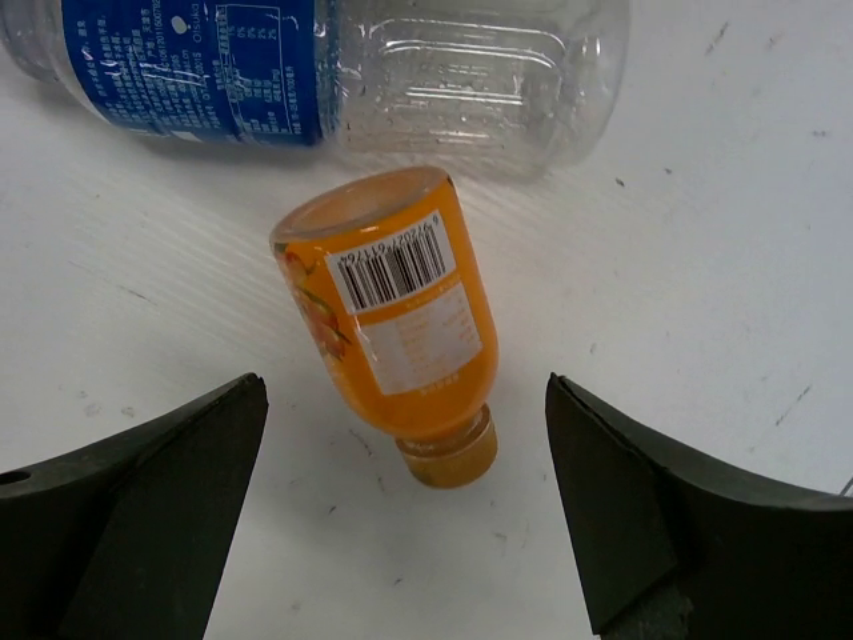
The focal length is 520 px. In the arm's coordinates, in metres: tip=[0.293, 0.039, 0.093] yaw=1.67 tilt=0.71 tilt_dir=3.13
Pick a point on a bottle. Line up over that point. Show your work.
Bottle: pixel (377, 263)
Where the gripper would land: (402, 372)
Gap right in the picture ≈ -0.008 m
Gap up in the picture ≈ 0.034 m
Picture right, in the arm's axes = (cos(yaw), sin(yaw)) = (cos(1.67), sin(1.67)) = (-0.099, 0.995)
Picture up, in the arm's axes = (-sin(yaw), cos(yaw)) = (-0.995, -0.099)
Move = gap right × picture right + gap up × picture up = -0.008 × (-0.099, 0.995) + 0.034 × (-0.995, -0.099) = (-0.033, -0.011) m
Goal = tip + move = (0.293, 0.039) + (-0.033, -0.011) = (0.260, 0.028) m
Distance to move = √((-0.033)² + (-0.011)²) = 0.035 m
Lined up already (within 0.02 m)? 0.035 ≥ 0.02, so no
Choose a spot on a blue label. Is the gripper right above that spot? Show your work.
Blue label: pixel (191, 70)
Where the gripper would land: (402, 372)
Gap right in the picture ≈ -0.061 m
Gap up in the picture ≈ 0.088 m
Picture right, in the arm's axes = (cos(yaw), sin(yaw)) = (cos(1.67), sin(1.67)) = (-0.099, 0.995)
Picture up, in the arm's axes = (-sin(yaw), cos(yaw)) = (-0.995, -0.099)
Move = gap right × picture right + gap up × picture up = -0.061 × (-0.099, 0.995) + 0.088 × (-0.995, -0.099) = (-0.082, -0.069) m
Goal = tip + move = (0.293, 0.039) + (-0.082, -0.069) = (0.211, -0.030) m
Distance to move = √((-0.082)² + (-0.069)²) = 0.107 m
Lined up (within 0.02 m)? 0.107 ≥ 0.02, so no
